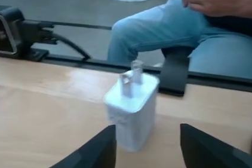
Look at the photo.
### Distance and direction, both horizontal and vertical, from the gripper's aim to the white block at (131, 113), in cm?
Left: 0.8 centimeters, up: 0.9 centimeters

### What distance is the white block at (131, 113) from the camera at?
[A] 3.0 centimeters [B] 20.7 centimeters [C] 5.7 centimeters [D] 10.8 centimeters
D

